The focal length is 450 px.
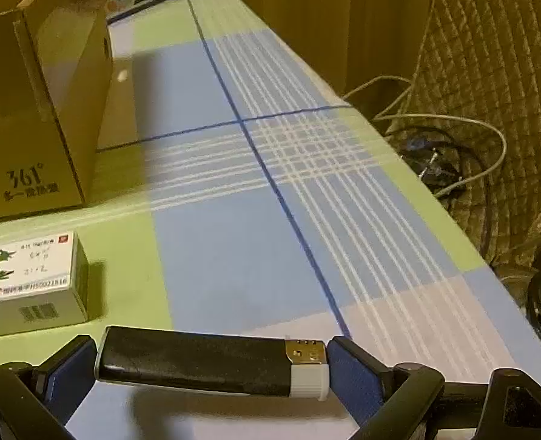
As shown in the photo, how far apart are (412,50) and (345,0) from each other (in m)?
0.216

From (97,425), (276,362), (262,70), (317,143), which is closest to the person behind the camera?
(276,362)

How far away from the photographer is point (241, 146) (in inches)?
12.16

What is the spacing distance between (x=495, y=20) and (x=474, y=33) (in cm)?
5.2

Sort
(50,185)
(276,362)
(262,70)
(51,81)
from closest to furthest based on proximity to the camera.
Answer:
(276,362), (51,81), (50,185), (262,70)

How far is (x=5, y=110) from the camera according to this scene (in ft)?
0.678

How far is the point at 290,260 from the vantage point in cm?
23.4

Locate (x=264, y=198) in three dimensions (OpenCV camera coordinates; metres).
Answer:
(-0.003, -0.013, 0.270)

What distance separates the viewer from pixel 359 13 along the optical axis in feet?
2.646

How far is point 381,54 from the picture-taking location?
890 mm

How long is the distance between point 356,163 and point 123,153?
161 mm

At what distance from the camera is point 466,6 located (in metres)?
0.663

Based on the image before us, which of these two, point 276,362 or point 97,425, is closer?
point 276,362

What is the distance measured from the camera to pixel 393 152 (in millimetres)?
306

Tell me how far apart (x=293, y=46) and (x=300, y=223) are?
640mm

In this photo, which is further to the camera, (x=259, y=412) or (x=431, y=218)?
(x=431, y=218)

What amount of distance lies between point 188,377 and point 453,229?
7.18 inches

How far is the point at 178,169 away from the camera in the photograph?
0.291 metres

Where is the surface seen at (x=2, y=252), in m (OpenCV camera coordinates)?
(-0.135, 0.016, 0.201)

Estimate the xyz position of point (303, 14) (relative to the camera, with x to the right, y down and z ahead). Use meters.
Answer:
(0.068, -0.374, 0.768)

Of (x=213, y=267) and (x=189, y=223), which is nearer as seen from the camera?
(x=213, y=267)

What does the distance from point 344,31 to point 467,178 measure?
36.0 cm

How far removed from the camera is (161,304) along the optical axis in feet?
0.696
